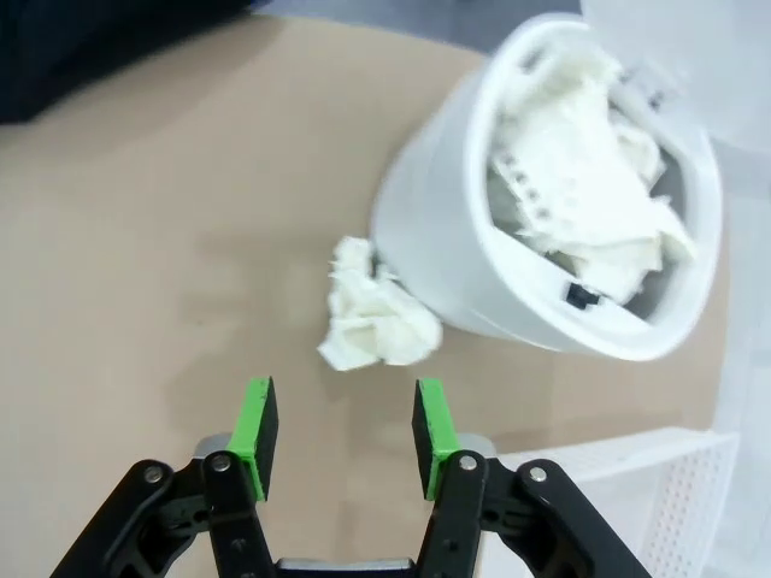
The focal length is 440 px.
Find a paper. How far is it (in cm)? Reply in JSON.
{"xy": [378, 324], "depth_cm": 22.5}
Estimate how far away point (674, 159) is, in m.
0.165
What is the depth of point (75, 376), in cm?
21.0
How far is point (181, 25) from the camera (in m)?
0.212
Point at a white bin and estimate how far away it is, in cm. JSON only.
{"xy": [483, 282], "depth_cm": 14.3}
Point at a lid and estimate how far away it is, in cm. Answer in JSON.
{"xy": [707, 47], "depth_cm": 11.6}
